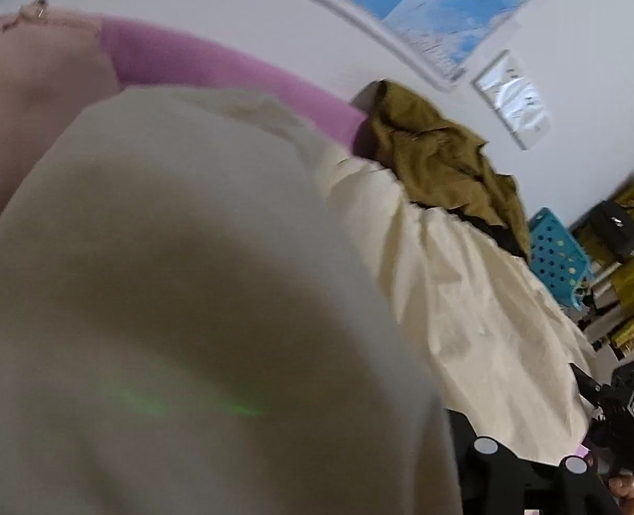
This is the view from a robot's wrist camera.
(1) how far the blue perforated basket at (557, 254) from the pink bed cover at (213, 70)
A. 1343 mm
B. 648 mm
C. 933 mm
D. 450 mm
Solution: C
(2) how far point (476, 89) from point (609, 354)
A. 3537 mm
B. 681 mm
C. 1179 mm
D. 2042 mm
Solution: C
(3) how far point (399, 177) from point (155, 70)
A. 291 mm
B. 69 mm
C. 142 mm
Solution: A
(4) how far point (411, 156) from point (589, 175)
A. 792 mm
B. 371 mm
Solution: A
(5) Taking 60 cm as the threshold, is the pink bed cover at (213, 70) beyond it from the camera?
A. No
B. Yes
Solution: A
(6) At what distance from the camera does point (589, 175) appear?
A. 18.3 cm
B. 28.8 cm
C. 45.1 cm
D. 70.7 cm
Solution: D
